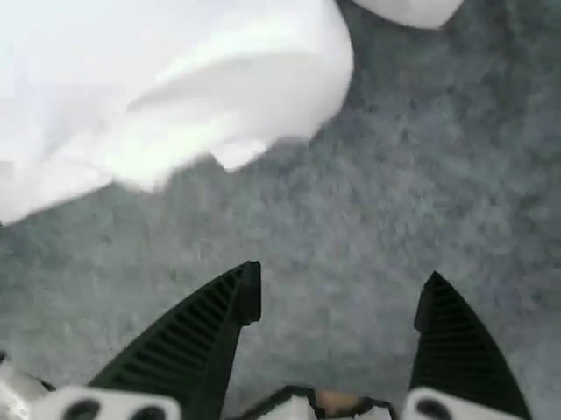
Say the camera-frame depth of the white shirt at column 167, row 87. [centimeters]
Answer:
15 cm.
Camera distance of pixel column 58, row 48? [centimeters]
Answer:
14 cm.
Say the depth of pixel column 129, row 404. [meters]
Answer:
0.07 m.
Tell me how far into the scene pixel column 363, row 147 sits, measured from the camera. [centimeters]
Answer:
16 cm.
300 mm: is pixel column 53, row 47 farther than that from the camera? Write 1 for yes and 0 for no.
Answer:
0
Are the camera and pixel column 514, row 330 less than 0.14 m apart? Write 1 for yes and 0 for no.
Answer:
0
